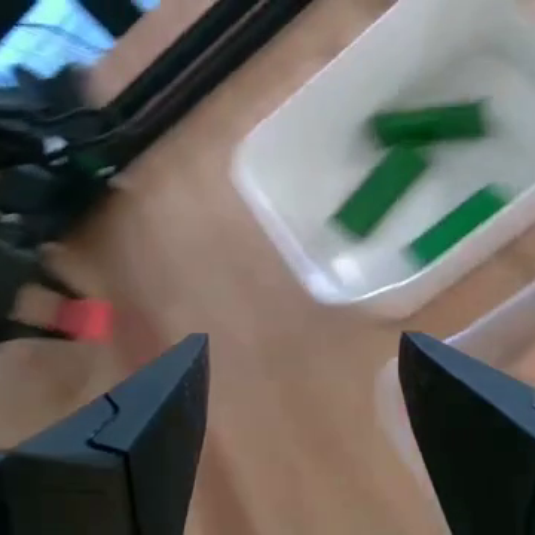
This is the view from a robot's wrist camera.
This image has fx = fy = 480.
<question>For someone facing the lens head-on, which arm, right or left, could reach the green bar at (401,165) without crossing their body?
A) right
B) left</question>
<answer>B)</answer>
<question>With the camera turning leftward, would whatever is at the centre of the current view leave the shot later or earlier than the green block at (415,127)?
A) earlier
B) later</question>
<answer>B)</answer>
